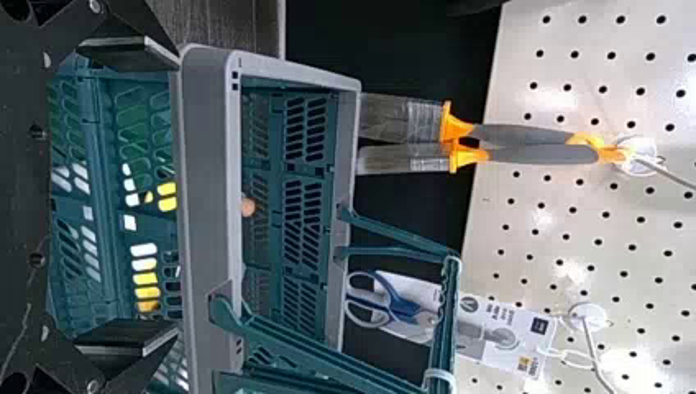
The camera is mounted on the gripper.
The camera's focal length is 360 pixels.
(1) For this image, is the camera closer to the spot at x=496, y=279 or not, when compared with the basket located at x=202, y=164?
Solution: No.
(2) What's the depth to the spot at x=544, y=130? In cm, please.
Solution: Approx. 33.0 cm.
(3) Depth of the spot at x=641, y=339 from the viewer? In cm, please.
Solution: Approx. 37.6 cm.
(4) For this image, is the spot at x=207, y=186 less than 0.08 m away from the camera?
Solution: No.
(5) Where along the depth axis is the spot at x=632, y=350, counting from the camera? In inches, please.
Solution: Approx. 15.0 in.
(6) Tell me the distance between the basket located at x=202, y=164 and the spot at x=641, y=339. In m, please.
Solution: Approx. 0.466 m.
